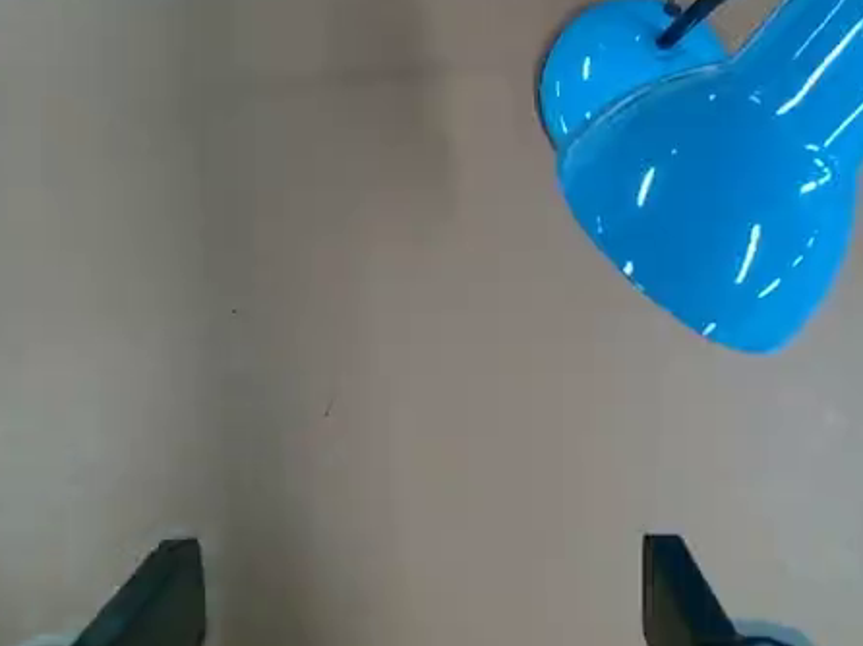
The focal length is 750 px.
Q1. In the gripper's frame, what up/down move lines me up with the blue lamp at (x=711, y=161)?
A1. 8.2 cm up

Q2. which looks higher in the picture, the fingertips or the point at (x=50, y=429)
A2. the point at (x=50, y=429)

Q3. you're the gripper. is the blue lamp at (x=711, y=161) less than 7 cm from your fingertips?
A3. no

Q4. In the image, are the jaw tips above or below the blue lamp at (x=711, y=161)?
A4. below

